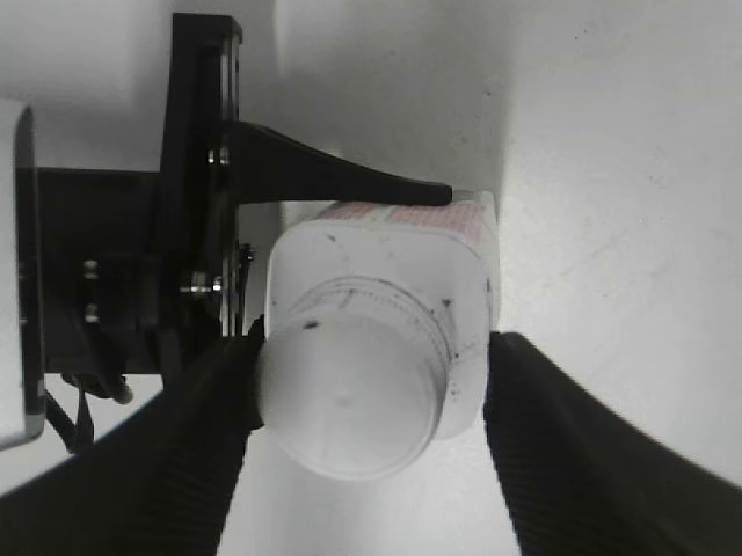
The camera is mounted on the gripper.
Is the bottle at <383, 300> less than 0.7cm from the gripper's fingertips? no
